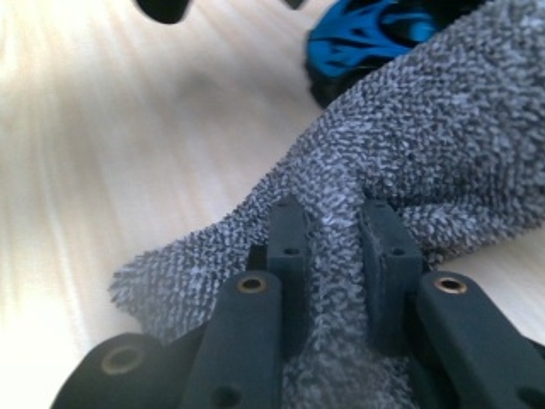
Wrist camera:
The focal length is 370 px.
As the crow flies, the surface at (482, 50) to the surface at (416, 109) is 2.0 centimetres.
Of the blue car near (361, 33) and the surface at (493, 144), the camera is closer to the surface at (493, 144).
The picture puts the rag near (447, 154) at a depth of 8.6 centimetres.
Seen from the camera, the surface at (416, 109) lies at a depth of 9.0 centimetres.
A string stretched from the blue car near (361, 33) to the rag near (447, 154) would measure 8.5 centimetres.
